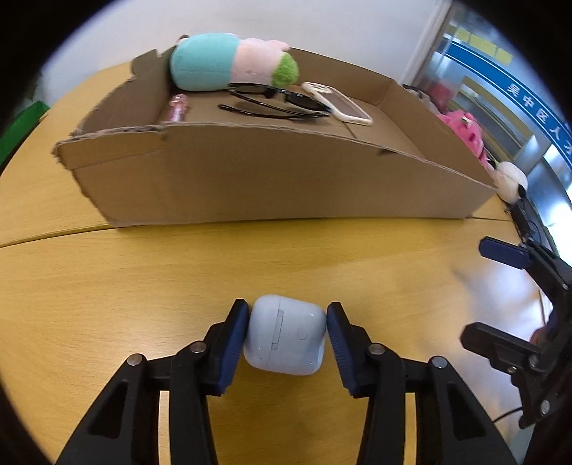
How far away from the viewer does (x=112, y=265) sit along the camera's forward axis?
0.115 meters

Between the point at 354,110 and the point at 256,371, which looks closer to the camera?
the point at 256,371

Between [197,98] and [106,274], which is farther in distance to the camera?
[197,98]

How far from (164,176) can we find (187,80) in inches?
9.23

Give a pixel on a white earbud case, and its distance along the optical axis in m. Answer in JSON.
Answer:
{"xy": [285, 334], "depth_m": 0.101}

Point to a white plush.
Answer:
(509,178)

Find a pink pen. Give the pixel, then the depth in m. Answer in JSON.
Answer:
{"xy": [175, 108], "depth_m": 0.191}

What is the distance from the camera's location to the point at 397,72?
67.5 centimetres

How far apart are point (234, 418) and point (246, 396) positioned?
1.6 cm

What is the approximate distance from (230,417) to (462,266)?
27.0 cm

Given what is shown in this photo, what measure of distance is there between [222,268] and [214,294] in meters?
0.018

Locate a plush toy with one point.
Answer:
(228,60)

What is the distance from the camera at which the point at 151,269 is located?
0.123 m

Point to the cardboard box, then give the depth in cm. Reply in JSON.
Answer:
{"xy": [250, 178], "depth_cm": 10.9}

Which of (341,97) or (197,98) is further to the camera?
(341,97)

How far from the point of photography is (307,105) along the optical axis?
0.802ft

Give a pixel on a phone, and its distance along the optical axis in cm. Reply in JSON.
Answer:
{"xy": [340, 104], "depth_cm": 30.7}

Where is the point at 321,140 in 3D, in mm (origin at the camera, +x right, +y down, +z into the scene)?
(16, -49, 91)

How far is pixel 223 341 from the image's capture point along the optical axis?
0.081 m

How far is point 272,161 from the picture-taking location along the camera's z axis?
0.100 meters

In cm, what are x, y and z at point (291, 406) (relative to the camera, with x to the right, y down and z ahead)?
(0.3, 9.1, 10.1)

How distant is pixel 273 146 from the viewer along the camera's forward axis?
0.297ft

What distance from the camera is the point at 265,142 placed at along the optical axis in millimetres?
87
